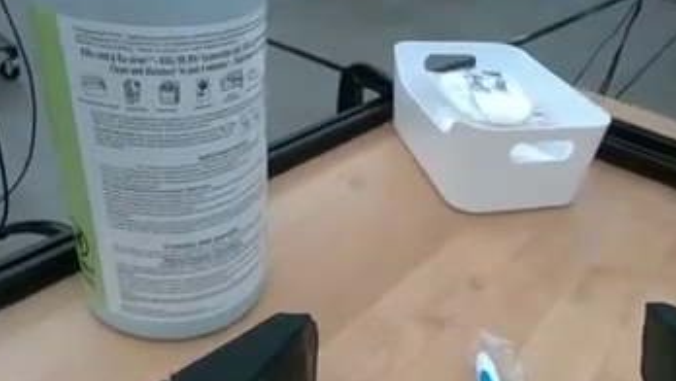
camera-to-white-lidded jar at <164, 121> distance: 0.30m.
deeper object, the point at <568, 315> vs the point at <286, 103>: The point at <286, 103>.
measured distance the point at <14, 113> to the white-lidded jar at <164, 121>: 2.46m.
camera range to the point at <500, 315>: 0.41m.
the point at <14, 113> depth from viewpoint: 2.49m.
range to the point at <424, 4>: 4.09m.
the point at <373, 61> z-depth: 3.16m.
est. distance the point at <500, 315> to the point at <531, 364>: 0.05m.
